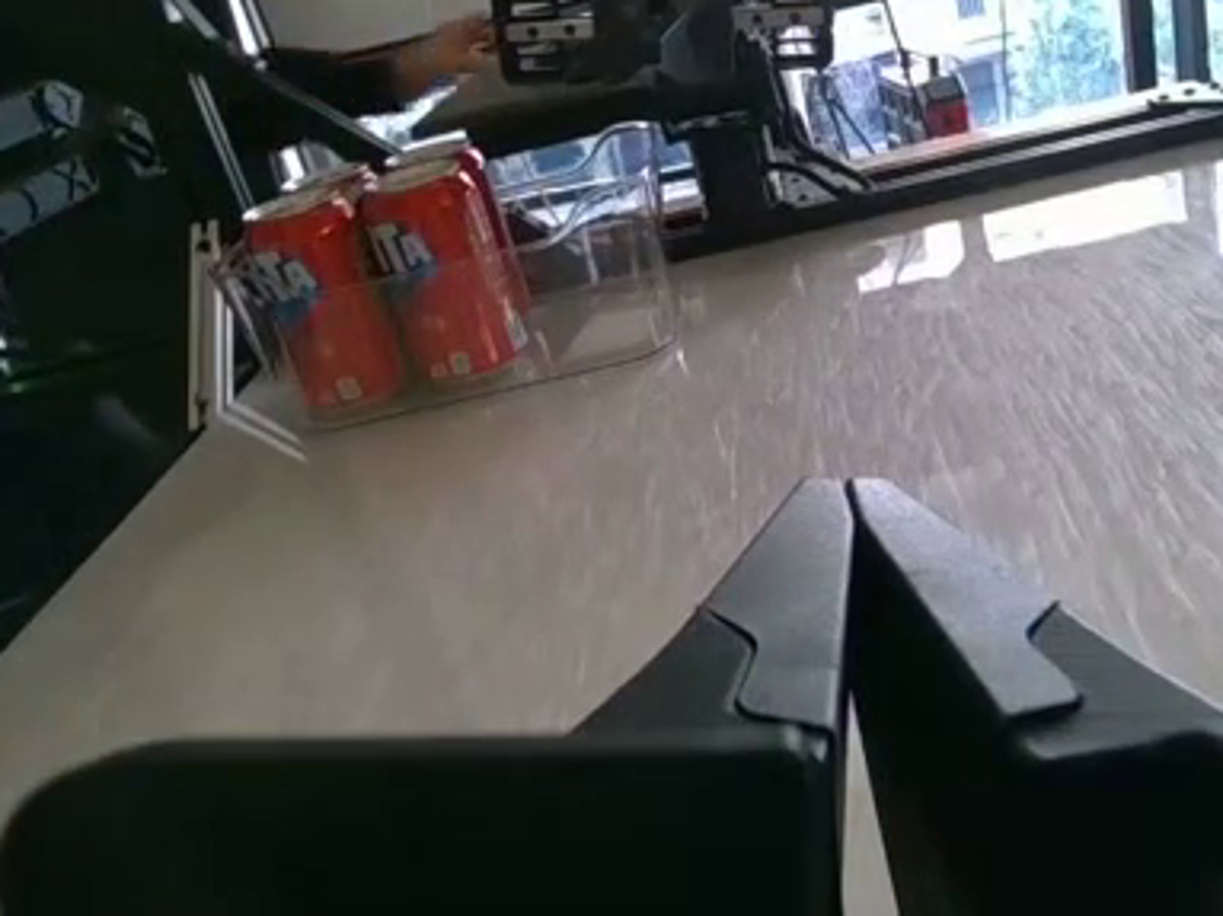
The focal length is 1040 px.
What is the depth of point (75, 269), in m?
0.811
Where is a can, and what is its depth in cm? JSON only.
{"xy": [423, 202], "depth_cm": 57.7}
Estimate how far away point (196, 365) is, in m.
0.694
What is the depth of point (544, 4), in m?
0.570
